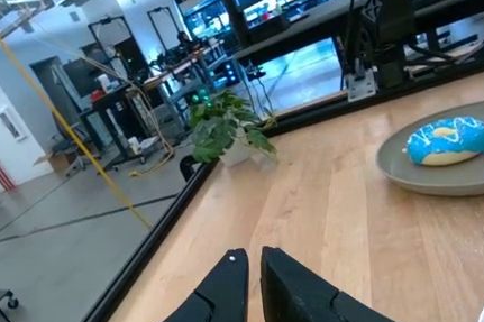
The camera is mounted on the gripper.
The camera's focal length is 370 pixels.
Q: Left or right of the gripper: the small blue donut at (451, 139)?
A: Right
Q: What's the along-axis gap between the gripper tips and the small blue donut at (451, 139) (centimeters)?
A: 29.3 centimeters
